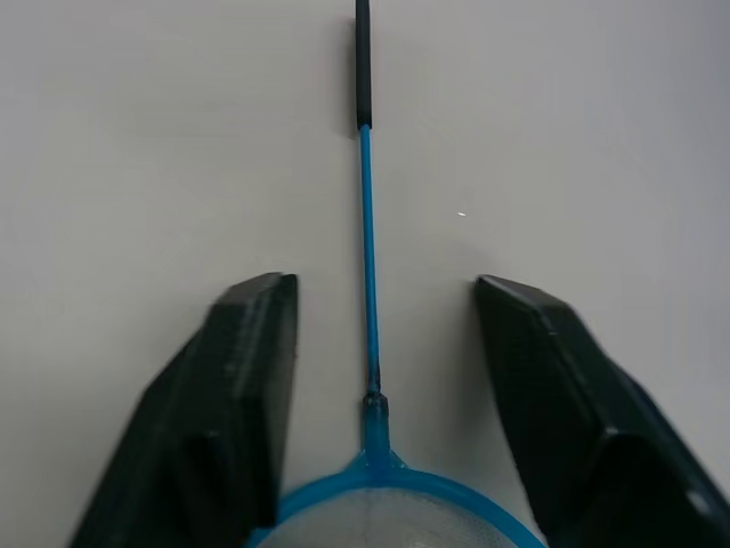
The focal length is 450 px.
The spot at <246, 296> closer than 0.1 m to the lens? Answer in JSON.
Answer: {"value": true}
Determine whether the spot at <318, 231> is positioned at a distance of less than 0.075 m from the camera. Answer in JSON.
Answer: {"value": false}
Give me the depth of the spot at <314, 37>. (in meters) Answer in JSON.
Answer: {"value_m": 0.112}
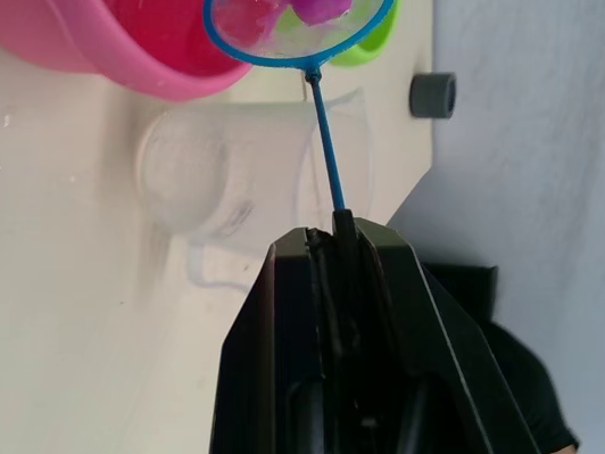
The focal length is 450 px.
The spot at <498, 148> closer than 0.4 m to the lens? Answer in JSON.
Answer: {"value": false}
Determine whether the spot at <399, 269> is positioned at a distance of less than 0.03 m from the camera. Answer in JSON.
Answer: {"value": false}
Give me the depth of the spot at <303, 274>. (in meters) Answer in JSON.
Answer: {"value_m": 0.069}
